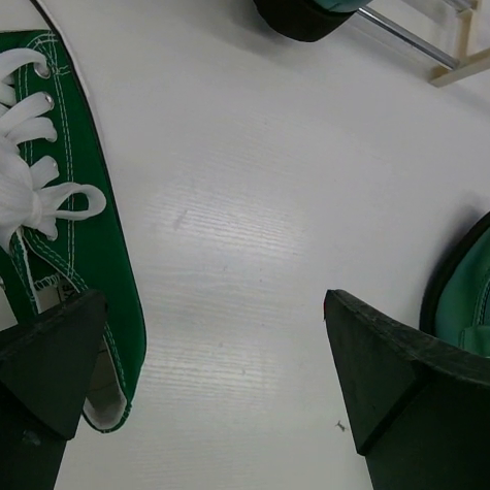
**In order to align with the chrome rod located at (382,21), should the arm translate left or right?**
Right

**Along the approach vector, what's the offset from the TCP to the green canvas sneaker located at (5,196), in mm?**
~31mm

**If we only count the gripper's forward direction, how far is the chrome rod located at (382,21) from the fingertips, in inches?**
~10.6in

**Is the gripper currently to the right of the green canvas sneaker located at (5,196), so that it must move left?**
Yes

